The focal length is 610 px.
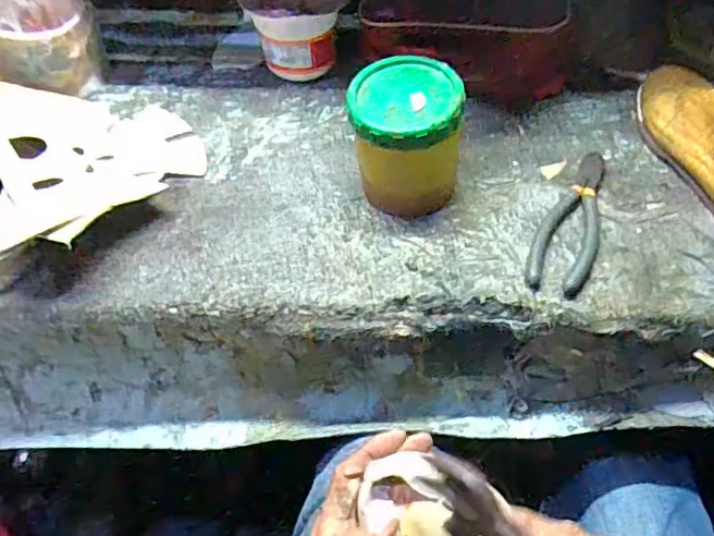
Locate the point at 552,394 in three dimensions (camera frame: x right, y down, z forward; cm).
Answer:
(16.8, 10.9, 51.2)

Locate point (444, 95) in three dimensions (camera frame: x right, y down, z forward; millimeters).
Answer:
(71, -139, 484)

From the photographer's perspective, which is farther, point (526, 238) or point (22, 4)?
point (22, 4)

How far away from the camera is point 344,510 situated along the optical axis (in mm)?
399

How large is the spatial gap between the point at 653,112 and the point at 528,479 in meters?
0.646

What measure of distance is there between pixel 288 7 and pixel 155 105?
0.178m

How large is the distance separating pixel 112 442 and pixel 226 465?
333mm

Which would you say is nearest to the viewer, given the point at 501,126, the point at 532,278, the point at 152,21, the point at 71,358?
the point at 532,278

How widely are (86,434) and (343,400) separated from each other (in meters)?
0.236

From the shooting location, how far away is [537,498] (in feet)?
3.188

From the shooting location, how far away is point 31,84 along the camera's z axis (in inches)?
25.27

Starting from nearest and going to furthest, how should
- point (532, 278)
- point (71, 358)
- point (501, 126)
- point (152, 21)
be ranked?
point (532, 278)
point (71, 358)
point (501, 126)
point (152, 21)

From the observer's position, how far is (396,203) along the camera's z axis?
53.1cm

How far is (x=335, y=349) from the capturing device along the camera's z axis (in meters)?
0.490

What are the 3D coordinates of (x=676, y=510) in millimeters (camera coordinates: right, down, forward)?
(271, 206, 497)

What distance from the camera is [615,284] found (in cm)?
47.8

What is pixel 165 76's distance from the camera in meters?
0.693

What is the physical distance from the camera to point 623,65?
2.224ft

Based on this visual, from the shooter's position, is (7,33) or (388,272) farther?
(7,33)

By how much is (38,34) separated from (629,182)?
57.5 cm

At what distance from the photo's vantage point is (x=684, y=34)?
656 mm

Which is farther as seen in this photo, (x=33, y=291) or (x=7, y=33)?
(x=7, y=33)

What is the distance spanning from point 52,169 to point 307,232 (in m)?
0.241
